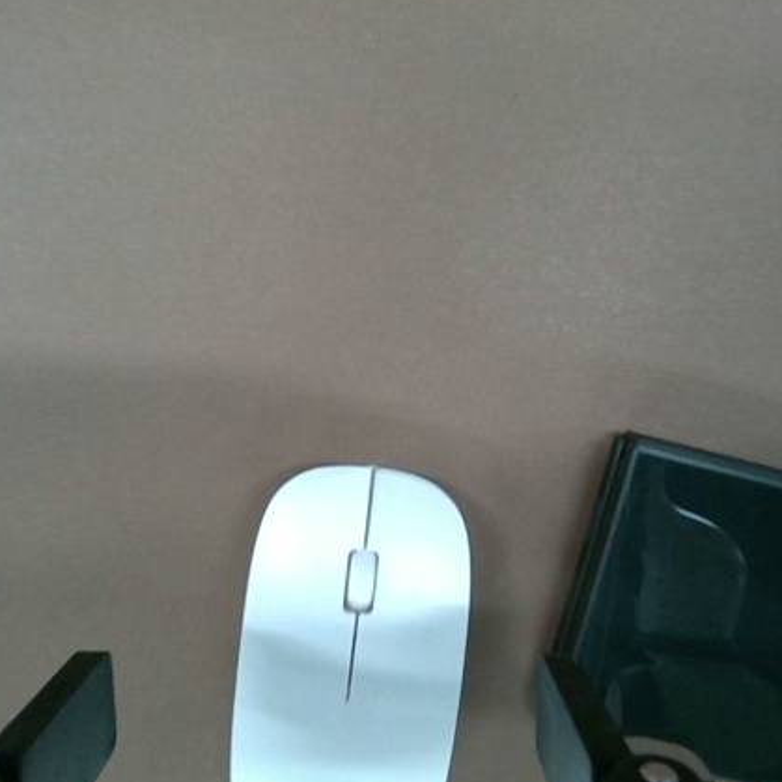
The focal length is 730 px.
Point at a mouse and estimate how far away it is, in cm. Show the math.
Position in the image: (355, 618)
Edges: (240, 651), (461, 676)
Apparent span = √((461 − 240)² + (676 − 651)²) = 222 px
Real span ≈ 5.4 cm
Distance = focal length × real span ÷ apparent span = 730 × 5.4 ÷ 222 = 17.8 cm
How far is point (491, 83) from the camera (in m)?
0.18
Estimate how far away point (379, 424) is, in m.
0.20
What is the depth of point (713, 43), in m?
0.18
